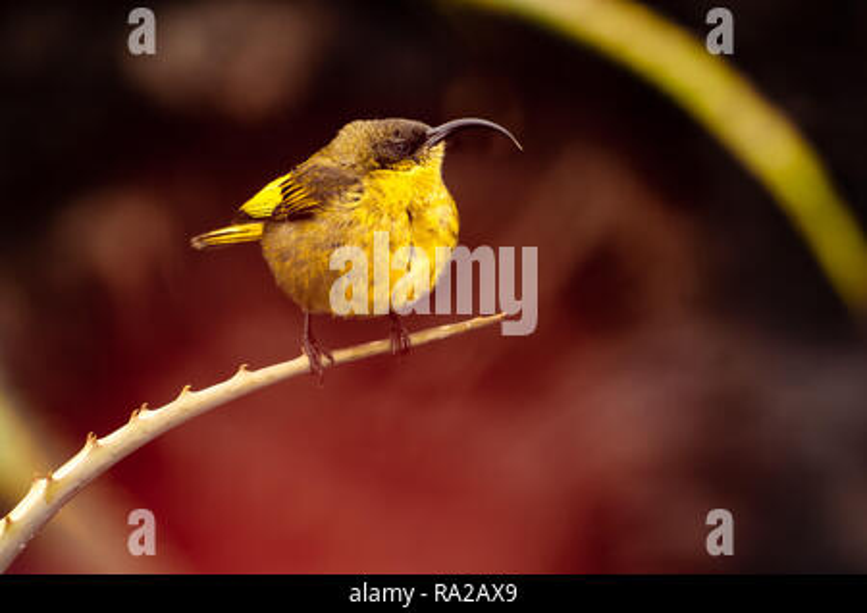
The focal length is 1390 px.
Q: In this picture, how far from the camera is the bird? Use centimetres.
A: about 41.1 cm
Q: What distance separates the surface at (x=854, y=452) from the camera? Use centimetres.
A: about 46.2 cm
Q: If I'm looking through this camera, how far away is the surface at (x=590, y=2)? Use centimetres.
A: about 46.1 cm
